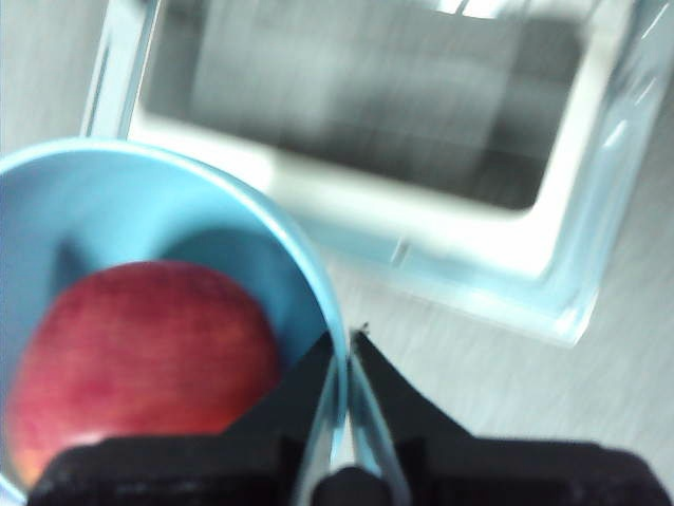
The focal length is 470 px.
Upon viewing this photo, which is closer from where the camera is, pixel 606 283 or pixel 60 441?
pixel 60 441

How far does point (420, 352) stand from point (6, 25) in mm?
388

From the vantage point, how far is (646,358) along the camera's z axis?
0.777 ft

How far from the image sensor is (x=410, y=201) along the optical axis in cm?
23.1

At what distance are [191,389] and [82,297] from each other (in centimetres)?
4.3

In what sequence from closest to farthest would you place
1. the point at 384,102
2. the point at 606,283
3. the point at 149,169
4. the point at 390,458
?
1. the point at 390,458
2. the point at 149,169
3. the point at 606,283
4. the point at 384,102

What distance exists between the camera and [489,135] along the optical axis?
25.5 cm

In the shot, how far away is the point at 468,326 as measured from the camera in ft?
0.86

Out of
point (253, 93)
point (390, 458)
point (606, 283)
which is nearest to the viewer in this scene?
point (390, 458)

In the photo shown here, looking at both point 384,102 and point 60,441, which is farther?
point 384,102

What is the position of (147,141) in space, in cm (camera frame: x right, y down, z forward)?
(-11.2, -6.7, 28.6)

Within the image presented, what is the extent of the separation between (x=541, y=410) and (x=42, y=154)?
25.1cm

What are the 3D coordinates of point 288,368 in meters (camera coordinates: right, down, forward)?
(-0.016, 0.038, 0.156)

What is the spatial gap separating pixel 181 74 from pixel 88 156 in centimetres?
20.9

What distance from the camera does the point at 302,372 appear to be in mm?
103

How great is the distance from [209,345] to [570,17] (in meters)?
0.24

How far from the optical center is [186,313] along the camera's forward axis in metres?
0.13

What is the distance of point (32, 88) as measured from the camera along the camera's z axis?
0.36 meters

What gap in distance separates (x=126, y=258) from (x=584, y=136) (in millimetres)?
188

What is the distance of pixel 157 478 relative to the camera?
0.174 ft

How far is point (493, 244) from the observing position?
0.22m

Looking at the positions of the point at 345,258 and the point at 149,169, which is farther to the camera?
the point at 345,258

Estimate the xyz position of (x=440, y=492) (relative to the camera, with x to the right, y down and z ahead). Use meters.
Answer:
(0.012, 0.027, 0.053)
